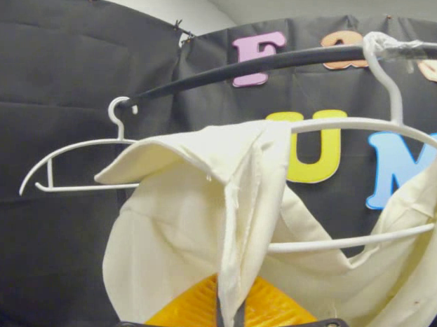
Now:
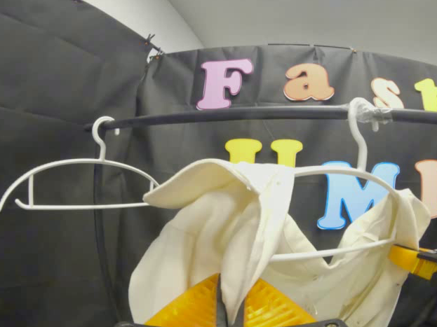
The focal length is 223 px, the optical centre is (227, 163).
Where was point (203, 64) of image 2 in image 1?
[235, 42]
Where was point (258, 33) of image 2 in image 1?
[291, 10]
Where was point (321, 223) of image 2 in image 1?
[370, 201]
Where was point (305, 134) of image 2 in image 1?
[349, 104]
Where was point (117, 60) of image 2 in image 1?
[147, 48]
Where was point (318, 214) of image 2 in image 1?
[367, 192]
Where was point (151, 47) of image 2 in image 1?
[181, 32]
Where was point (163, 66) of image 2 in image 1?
[195, 48]
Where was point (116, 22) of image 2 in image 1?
[139, 13]
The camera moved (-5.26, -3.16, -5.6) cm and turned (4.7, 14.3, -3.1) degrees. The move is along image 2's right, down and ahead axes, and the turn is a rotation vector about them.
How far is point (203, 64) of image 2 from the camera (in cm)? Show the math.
In image 1: (235, 42)
Lens distortion: too large to triangulate
Depth by eye ≈ 115.2 cm
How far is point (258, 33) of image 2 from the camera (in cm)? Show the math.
In image 1: (291, 10)
Lens distortion: too large to triangulate
Depth by eye ≈ 222.0 cm
